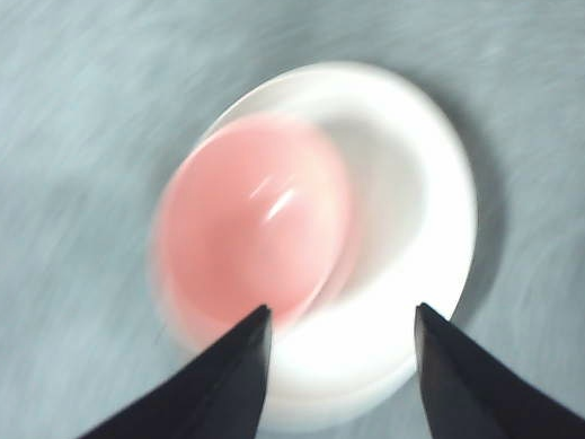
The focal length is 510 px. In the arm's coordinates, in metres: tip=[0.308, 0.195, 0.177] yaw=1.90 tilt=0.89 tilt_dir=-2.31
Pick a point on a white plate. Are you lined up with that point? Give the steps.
White plate: pixel (345, 358)
Going straight down, the gripper lands at: (497, 362)
Gap right in the image: about -0.078 m
Gap up in the image: about 0.003 m
Image right, in the arm's axes = (cos(yaw), sin(yaw)) = (cos(1.90), sin(1.90)) = (-0.323, 0.946)
Image up, in the arm's axes = (-sin(yaw), cos(yaw)) = (-0.946, -0.323)
Move = gap right * image right + gap up * image up = -0.078 * (-0.323, 0.946) + 0.003 * (-0.946, -0.323) = (0.022, -0.075) m
Target = tip + move = (0.308, 0.195) + (0.022, -0.075) = (0.330, 0.120) m
Distance to move = sqrt(0.022^2 + (-0.075)^2) = 0.078 m
Lined up (within 0.02 m)? 0.078 >= 0.02, so no
